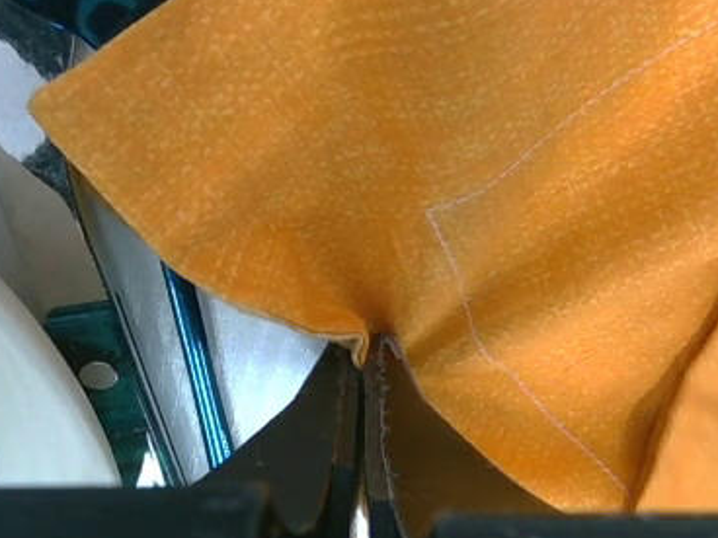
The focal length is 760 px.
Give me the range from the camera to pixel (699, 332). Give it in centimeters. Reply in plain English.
Pixel (699, 332) is at a depth of 14.7 centimetres.
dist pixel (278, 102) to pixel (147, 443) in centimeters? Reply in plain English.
Pixel (278, 102) and pixel (147, 443) are 7.3 centimetres apart.
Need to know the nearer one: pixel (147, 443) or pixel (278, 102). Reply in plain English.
Of pixel (147, 443) and pixel (278, 102), the lower depth value goes to pixel (278, 102).
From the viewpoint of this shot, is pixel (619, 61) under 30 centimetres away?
yes
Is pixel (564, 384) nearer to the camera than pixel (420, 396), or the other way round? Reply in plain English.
Comparing how far pixel (420, 396) and pixel (564, 384) are from the camera, the nearer is pixel (420, 396).
